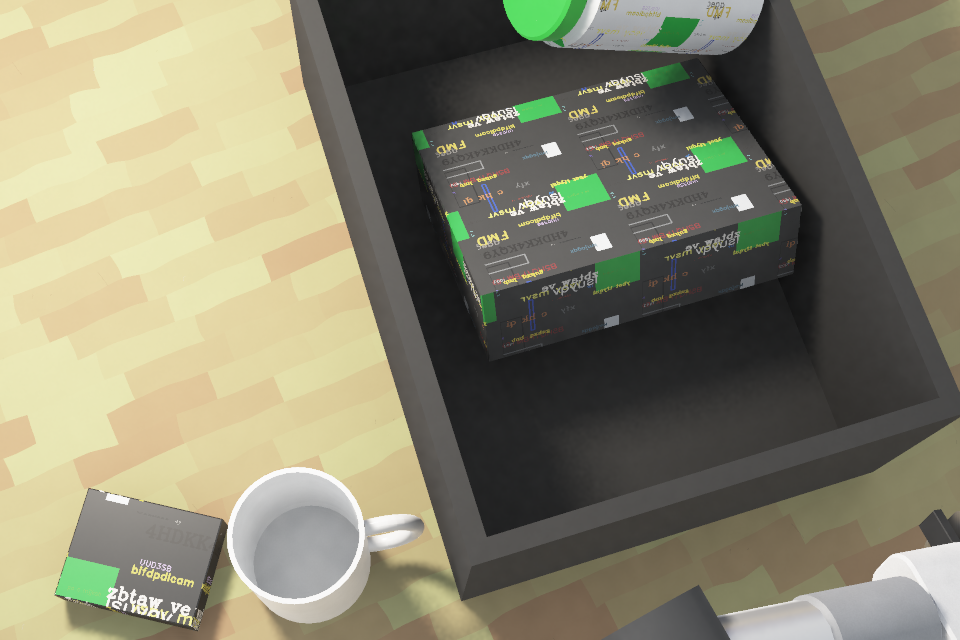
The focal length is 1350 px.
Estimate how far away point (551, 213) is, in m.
0.87
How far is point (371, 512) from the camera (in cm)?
91.1
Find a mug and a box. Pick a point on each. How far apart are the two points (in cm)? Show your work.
Mug: pixel (308, 543), depth ≈ 89.9 cm
Box: pixel (603, 206), depth ≈ 86.8 cm
Offset in the image plane ≈ 29.5 cm
Depth offset = 89.9 - 86.8 = 3.1 cm
Total distance = √(offset in the image plane² + depth offset²) = √(29.5² + 3.1²) = 29.7 cm
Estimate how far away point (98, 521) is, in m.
0.87
